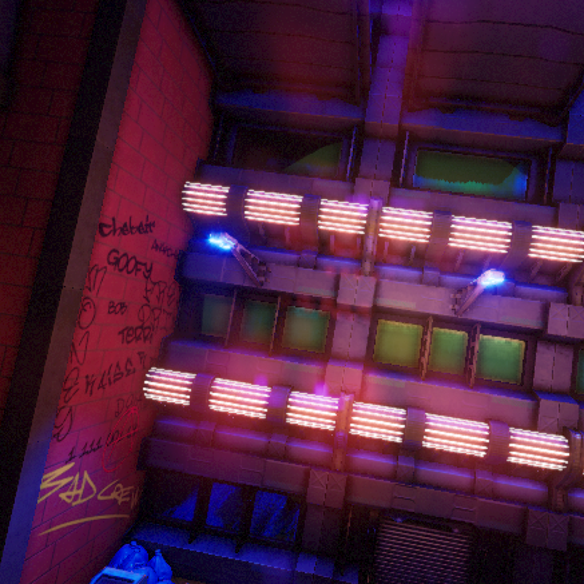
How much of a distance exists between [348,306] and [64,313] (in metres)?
5.88

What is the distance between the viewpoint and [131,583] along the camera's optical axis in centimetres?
840

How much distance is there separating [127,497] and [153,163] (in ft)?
25.5

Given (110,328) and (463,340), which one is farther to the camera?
(463,340)

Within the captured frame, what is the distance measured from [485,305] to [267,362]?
548 centimetres

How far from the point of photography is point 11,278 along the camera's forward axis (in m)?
7.84

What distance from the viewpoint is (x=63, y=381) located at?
7785 mm

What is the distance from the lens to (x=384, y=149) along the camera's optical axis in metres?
11.1

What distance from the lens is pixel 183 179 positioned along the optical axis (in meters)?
11.0

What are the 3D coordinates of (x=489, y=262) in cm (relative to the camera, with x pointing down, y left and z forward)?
(-71, -482, 981)

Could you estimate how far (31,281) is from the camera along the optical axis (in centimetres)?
776

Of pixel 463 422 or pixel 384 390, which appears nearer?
pixel 463 422

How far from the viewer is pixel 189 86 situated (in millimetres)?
10560

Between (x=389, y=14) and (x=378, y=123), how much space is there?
3.03 metres

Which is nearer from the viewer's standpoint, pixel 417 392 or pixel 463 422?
pixel 463 422

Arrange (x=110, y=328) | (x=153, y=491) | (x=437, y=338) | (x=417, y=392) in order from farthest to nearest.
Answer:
1. (x=153, y=491)
2. (x=437, y=338)
3. (x=417, y=392)
4. (x=110, y=328)

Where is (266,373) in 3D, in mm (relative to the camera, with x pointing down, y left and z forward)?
(1998, 546, 10683)

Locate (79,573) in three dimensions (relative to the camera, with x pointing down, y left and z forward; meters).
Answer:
(5.72, 4.22, 9.37)

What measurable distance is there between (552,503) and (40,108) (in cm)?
1306

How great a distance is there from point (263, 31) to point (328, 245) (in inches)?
201

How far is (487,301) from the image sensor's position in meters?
9.80

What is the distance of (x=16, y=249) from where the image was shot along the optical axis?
7.88 m

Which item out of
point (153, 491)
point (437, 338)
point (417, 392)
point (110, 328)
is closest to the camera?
point (110, 328)
